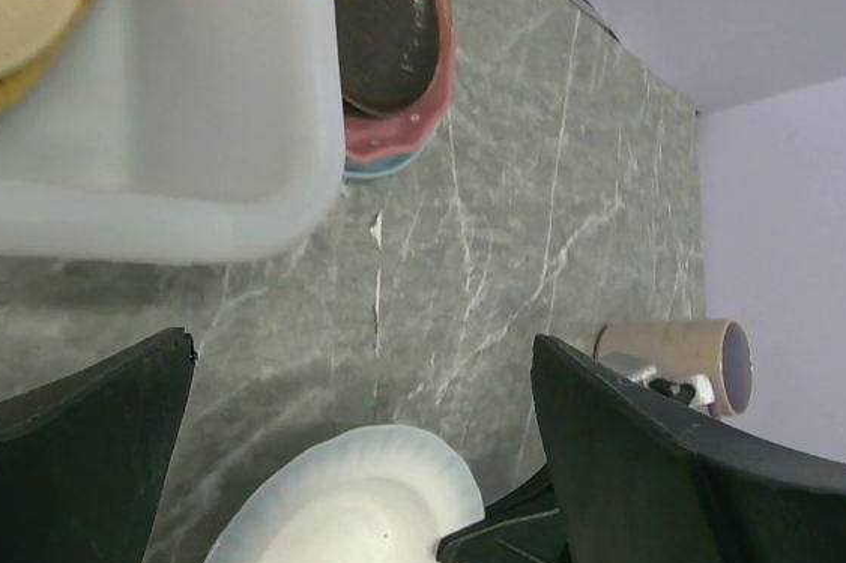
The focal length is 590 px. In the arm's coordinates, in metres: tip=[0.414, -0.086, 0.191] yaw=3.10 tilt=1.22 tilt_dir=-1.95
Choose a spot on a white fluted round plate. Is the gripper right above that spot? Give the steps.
White fluted round plate: pixel (328, 550)
Going straight down, the gripper lands at: (121, 365)
Error right in the image: about 0.102 m
Error up in the image: about -0.091 m
Image right, in the arm's axes = (cos(yaw), sin(yaw)) = (cos(3.10), sin(3.10)) = (-0.999, 0.042)
Image up, in the arm's axes = (-sin(yaw), cos(yaw)) = (-0.042, -0.999)
Move = error right * image right + error up * image up = 0.102 * (-0.999, 0.042) + (-0.091) * (-0.042, -0.999) = (-0.098, 0.095) m
New position = tip + move = (0.414, -0.086) + (-0.098, 0.095) = (0.316, 0.009) m
Distance to move = sqrt((-0.098)^2 + 0.095^2) = 0.136 m
Lined up (within 0.02 m)? 0.136 >= 0.02, so no
